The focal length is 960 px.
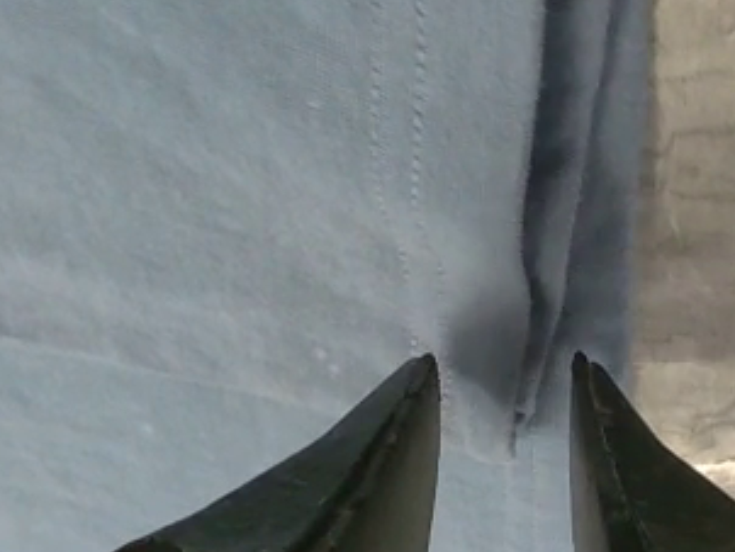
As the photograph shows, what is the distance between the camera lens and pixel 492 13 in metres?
0.116

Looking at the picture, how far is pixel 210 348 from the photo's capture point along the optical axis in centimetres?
18.6

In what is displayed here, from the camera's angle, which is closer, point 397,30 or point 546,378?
point 397,30

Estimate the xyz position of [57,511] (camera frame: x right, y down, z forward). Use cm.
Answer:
(-7.6, 5.9, 25.7)

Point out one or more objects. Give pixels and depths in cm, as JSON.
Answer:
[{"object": "folded hem", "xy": [578, 49], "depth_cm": 11.6}]

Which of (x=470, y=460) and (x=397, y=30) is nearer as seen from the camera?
(x=397, y=30)

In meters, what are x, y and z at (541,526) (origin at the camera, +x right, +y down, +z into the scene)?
(0.036, 0.051, 0.193)

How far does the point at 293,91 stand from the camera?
136 mm

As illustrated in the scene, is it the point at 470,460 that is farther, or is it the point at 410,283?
the point at 470,460

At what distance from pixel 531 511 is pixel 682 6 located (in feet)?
0.376

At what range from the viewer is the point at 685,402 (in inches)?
6.06

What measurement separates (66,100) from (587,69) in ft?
0.264

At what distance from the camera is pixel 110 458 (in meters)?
0.228

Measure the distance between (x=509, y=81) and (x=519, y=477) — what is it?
9.0 cm

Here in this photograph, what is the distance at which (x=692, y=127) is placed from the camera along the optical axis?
0.388 ft

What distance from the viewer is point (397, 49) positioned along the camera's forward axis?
126 millimetres

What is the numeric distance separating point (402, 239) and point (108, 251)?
0.056 metres

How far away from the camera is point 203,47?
13.6 centimetres
